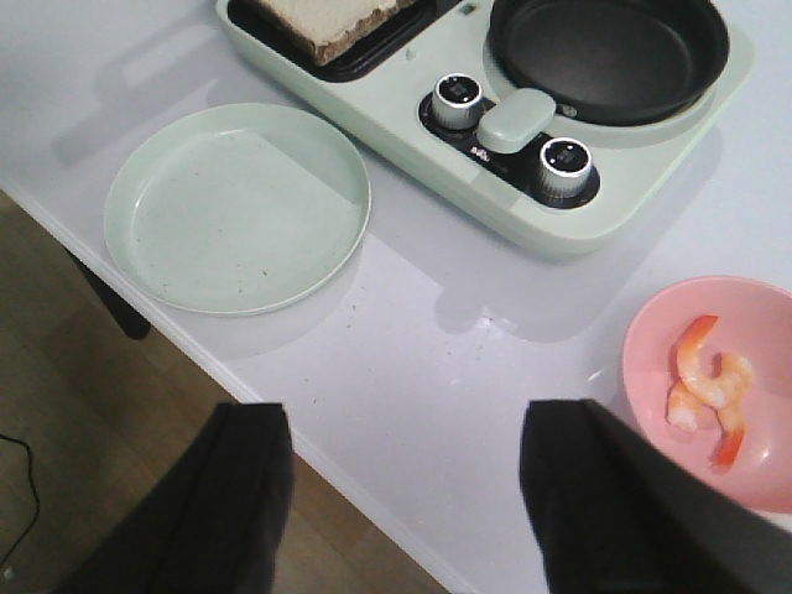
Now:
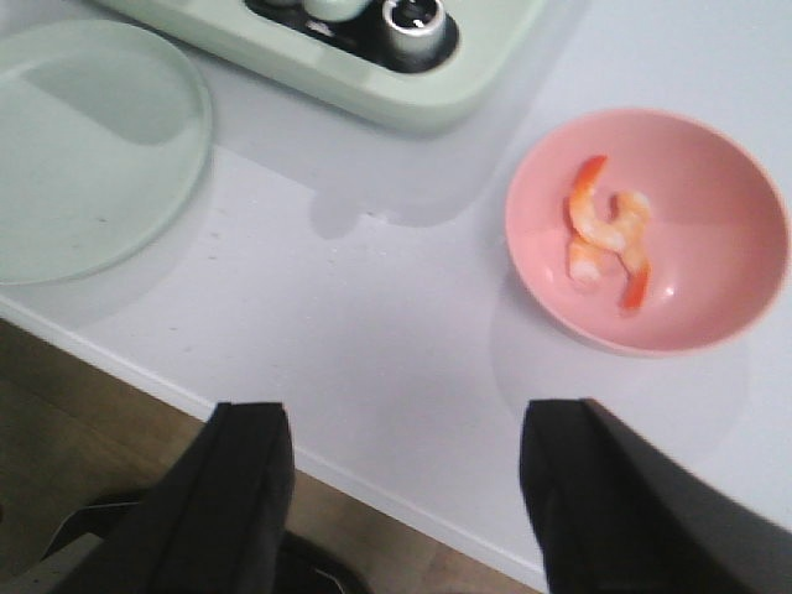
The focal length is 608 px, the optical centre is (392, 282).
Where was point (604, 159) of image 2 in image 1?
[715, 319]
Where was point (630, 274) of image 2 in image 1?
[725, 432]
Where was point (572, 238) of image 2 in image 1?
[674, 384]
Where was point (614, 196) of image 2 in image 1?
[719, 355]
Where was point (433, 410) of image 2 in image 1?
[518, 512]
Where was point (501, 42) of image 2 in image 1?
[639, 200]
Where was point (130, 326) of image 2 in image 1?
[266, 368]
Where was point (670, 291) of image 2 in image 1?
[762, 458]
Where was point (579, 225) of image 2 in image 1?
[684, 374]
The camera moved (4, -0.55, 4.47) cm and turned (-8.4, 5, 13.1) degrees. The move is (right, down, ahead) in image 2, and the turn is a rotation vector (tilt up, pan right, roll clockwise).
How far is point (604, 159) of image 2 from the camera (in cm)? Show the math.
Same point in image 1: (715, 319)
Lens distortion: small
With the camera's turn undone = (715, 319) rotated by (8.4, -5, -13.1) degrees = (643, 165)
Disparity in x = 643 - 604 = 39 px
Pixels from centre = 643 - 392 = 251 px
Depth = (focal length × move right - pixels from centre × move ahead) / disparity = (608 × 4 - 251 × 4.47) / 39 = (2432 - 1121.97) / 39 = 1310.03 / 39 = 33.6 cm
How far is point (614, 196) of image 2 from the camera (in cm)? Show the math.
Same point in image 1: (719, 355)
Lens distortion: small
With the camera's turn undone = (719, 355) rotated by (8.4, -5, -13.1) degrees = (652, 198)
Disparity in x = 652 - 614 = 38 px
Pixels from centre = 652 - 392 = 260 px
Depth = (focal length × move right - pixels from centre × move ahead) / disparity = (608 × 4 - 260 × 4.47) / 38 = (2432 - 1162.2) / 38 = 1269.8 / 38 = 33.4 cm
